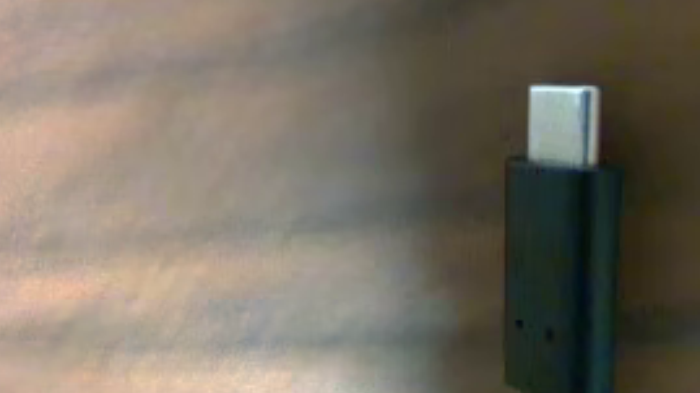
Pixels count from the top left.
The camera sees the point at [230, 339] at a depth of 0.102 meters.
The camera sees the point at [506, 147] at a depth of 0.083 meters.
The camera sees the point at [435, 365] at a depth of 0.092 meters.
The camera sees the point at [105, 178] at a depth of 0.103 meters.
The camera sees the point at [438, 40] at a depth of 0.083 meters.
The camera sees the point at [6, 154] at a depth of 0.108 meters.
